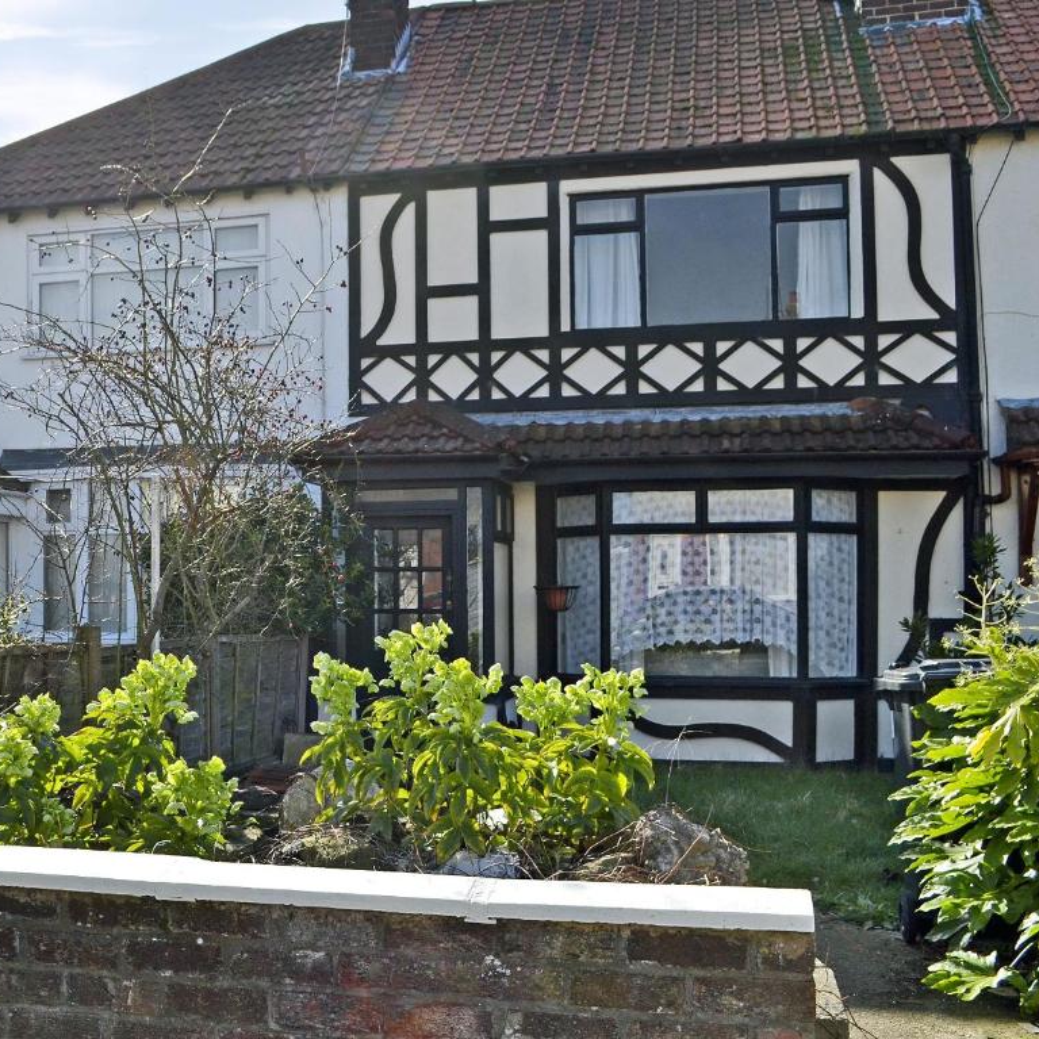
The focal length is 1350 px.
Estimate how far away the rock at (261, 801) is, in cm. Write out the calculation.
Endpoints: (235, 798), (281, 798)
Actual size ≈ 23.6 cm
Size in pixels = 281 − 235 = 46 px
Depth = focal length × actual size ÷ size in pixels = 1350 × 23.6 ÷ 46 = 692.6 cm
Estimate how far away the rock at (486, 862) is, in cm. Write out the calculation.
Endpoints: (440, 867), (522, 870)
Actual size ≈ 25.5 cm
Size in pixels = √((522 − 440)² + (870 − 867)²) = 82 px
Depth = focal length × actual size ÷ size in pixels = 1350 × 25.5 ÷ 82 = 419.8 cm
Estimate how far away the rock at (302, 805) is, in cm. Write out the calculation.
Endpoints: (299, 773), (299, 828)
Actual size ≈ 22.6 cm
Size in pixels = 828 − 773 = 55 px
Depth = focal length × actual size ÷ size in pixels = 1350 × 22.6 ÷ 55 = 554.7 cm
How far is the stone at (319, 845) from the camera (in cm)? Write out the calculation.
Endpoints: (271, 850), (384, 857)
Actual size ≈ 36.6 cm
Size in pixels = √((384 − 271)² + (857 − 850)²) = 113 px
Depth = focal length × actual size ÷ size in pixels = 1350 × 36.6 ÷ 113 = 437.3 cm
